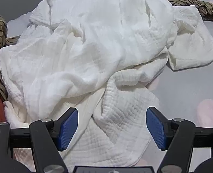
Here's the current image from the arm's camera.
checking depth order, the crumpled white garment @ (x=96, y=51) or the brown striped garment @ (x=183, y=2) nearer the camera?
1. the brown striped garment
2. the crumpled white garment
2.
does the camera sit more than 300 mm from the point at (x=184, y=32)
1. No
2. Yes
2.
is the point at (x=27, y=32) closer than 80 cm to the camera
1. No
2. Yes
2.
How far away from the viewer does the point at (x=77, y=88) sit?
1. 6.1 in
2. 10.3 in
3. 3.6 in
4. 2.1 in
2.
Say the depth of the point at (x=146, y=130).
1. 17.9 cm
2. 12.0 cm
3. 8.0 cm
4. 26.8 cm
4.
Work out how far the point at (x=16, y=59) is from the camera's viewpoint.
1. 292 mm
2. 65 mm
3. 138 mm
1.
